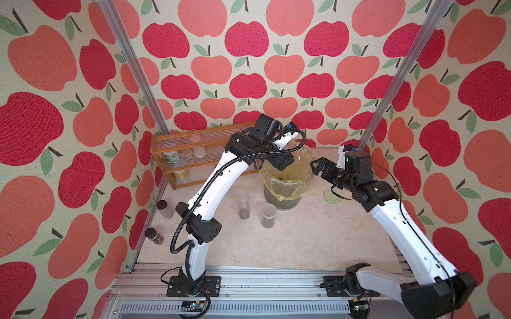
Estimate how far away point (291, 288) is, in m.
0.761
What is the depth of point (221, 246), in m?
0.855
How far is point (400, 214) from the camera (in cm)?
46.5
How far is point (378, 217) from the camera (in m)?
0.492
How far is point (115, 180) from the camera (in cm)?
75.7
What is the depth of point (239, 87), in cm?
97.7
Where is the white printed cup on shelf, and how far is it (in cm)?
(172, 157), 93.0 cm
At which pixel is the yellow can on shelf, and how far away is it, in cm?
(181, 176), 104.4 cm
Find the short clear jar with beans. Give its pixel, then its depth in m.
(268, 216), 0.827 m
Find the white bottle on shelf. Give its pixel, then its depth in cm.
(199, 151), 96.7 cm
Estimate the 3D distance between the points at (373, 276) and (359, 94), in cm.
83.0
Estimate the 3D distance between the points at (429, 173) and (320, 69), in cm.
62.7
